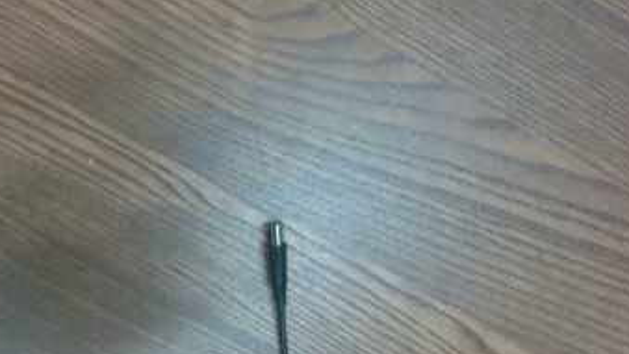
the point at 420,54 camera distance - 15.5 inches
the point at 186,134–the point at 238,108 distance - 1.4 inches
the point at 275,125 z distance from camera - 14.5 inches
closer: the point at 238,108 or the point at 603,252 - the point at 238,108
